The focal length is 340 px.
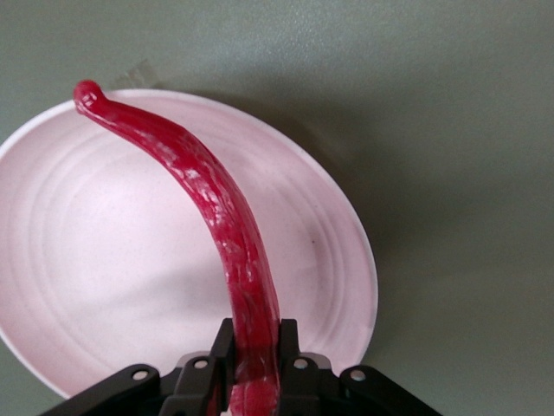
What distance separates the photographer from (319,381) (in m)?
0.111

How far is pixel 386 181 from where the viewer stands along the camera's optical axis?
16.2cm

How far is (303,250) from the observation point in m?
0.171

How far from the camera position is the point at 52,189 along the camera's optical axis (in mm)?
160

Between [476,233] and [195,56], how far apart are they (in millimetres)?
159

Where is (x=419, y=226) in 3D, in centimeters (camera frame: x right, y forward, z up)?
(7.1, 16.9, -0.8)

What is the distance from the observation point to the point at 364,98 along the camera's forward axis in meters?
0.149

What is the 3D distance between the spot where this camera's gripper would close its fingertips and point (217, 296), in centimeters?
3.5

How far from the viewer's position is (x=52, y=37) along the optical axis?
0.147m

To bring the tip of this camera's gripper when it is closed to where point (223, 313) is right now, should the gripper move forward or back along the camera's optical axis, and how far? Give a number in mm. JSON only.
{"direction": "forward", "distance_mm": 25}

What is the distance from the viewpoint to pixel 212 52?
5.73 inches

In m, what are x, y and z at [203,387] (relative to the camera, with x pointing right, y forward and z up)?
(-0.023, 0.099, -0.052)

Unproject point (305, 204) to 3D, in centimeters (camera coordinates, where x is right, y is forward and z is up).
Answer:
(1.2, 15.8, 0.4)

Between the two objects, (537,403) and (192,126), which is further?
(537,403)

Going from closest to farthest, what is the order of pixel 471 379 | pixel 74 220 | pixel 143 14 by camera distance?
pixel 143 14 → pixel 74 220 → pixel 471 379

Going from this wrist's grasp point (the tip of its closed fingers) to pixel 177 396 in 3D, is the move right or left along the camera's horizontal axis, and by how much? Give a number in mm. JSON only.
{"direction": "left", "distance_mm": 18}

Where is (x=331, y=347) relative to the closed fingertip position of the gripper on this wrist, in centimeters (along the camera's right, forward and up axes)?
(3.9, 1.7, -1.2)

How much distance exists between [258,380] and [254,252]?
52 mm

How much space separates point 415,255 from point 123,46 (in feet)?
0.564

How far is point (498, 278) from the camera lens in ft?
0.579

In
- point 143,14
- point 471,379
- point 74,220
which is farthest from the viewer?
point 471,379

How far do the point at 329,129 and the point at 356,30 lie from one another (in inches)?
1.64

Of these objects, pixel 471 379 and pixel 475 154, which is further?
pixel 471 379

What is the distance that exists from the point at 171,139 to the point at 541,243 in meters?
0.183

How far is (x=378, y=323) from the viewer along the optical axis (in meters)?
0.193

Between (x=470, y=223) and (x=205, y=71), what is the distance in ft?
0.480
